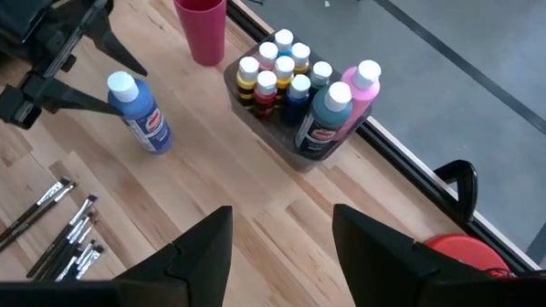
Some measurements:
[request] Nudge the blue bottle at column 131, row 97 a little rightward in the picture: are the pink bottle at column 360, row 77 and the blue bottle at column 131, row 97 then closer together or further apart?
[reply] closer together
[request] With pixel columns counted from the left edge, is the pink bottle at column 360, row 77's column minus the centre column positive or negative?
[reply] positive
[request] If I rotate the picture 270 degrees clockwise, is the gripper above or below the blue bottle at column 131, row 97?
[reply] above
